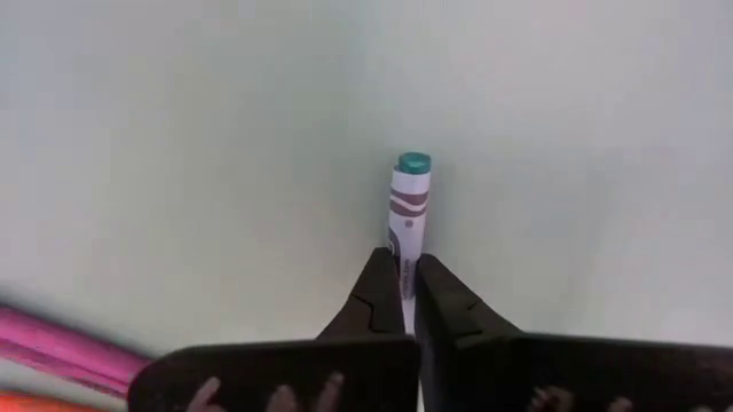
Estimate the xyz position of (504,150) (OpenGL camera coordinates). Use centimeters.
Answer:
(3.7, 1.6, -10.2)

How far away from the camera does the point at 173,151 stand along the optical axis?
4.03 inches

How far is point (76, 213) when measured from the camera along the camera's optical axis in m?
0.11

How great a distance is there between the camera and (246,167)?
104 millimetres

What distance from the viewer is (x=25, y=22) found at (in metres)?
0.09

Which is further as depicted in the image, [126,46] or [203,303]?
[203,303]

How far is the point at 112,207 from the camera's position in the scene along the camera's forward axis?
109 millimetres

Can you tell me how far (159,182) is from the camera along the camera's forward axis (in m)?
0.11

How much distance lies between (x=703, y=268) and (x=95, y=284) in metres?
0.19

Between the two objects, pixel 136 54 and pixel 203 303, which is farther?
pixel 203 303

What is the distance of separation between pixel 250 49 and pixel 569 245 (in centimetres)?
10.6

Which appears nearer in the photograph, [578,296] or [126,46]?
[126,46]

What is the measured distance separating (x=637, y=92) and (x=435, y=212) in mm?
61

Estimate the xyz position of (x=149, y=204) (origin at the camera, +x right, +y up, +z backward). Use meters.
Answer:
(-0.064, 0.001, -0.108)

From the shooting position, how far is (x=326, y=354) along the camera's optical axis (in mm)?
37

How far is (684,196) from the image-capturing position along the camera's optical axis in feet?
0.35

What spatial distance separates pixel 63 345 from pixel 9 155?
63mm

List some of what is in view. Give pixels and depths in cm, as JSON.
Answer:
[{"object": "teal-tipped crayon", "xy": [409, 206], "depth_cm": 10.0}]
